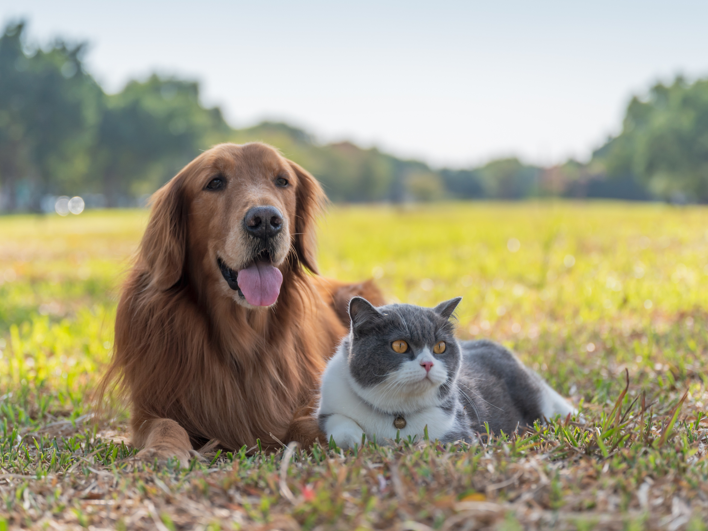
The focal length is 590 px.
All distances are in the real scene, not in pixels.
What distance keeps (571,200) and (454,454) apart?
159 ft

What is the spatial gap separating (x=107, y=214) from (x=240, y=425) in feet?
150

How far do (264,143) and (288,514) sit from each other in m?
2.19

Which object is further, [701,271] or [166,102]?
[166,102]

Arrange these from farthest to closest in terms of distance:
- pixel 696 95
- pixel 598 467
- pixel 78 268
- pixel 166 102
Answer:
pixel 166 102, pixel 696 95, pixel 78 268, pixel 598 467

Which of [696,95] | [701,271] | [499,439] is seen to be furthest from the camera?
[696,95]

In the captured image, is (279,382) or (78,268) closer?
(279,382)

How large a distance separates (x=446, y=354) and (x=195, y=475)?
1.21 metres

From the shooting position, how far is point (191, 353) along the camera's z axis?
3.15 m

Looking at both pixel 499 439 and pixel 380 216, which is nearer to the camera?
pixel 499 439

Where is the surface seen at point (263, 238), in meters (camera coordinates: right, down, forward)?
(-0.45, -0.13, 2.95)

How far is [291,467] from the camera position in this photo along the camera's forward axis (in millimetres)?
2302

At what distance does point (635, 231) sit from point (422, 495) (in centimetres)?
1450

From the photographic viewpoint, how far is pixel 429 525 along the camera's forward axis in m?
1.78

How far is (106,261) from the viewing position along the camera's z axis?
40.5 ft

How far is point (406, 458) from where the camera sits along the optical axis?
224cm

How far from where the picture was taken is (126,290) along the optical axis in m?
3.36

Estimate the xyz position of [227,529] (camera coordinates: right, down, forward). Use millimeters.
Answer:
(-385, 805, 1807)

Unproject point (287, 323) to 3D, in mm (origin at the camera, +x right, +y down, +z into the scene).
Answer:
(-387, 335, 3443)

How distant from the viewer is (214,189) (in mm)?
3194

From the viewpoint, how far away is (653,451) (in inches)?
91.4

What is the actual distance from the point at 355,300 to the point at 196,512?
115 centimetres

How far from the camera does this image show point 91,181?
59331 millimetres
